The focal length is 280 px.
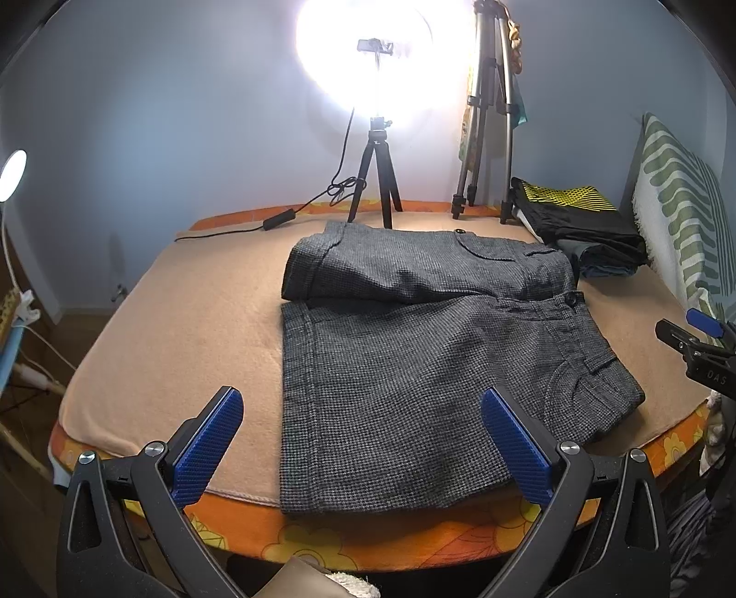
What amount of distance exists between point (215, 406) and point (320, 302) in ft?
0.778

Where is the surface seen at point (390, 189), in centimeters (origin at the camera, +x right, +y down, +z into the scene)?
(4.9, -22.0, 48.8)

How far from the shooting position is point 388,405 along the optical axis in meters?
0.221

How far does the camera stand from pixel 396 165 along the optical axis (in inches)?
19.33

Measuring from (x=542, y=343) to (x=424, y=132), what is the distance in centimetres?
41.6

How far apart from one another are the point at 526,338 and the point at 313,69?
53.7cm

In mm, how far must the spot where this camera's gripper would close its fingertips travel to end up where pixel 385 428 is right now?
97

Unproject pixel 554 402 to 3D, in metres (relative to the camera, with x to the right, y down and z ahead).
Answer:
(0.167, 0.082, 0.197)

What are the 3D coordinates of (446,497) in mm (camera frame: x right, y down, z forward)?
(60, 137, 166)

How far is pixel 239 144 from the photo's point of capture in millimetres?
470

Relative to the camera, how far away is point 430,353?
252 millimetres

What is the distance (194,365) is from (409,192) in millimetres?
478

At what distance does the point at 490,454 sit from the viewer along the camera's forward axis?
6.83 inches

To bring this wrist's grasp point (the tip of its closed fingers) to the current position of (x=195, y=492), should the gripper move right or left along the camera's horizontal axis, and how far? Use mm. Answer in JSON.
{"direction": "left", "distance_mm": 52}

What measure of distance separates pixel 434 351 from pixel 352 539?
6.93 inches

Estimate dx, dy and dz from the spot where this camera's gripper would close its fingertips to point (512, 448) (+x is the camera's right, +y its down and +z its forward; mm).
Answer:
(51, 13, -52)

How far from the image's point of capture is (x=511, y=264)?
1.117 feet

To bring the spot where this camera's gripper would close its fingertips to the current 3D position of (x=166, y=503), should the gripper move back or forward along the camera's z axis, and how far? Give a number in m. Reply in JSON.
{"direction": "back", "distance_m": 0.088}

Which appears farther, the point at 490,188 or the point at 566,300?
the point at 490,188

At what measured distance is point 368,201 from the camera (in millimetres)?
546

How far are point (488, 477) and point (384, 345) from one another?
0.159 m

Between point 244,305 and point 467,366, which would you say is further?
point 244,305

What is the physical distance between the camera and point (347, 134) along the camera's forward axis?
45.2 centimetres

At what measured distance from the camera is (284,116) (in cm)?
43.7

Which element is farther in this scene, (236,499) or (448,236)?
(448,236)

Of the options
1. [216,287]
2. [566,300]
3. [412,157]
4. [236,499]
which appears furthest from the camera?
[412,157]

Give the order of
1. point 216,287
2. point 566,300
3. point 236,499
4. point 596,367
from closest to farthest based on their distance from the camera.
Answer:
point 236,499, point 596,367, point 566,300, point 216,287
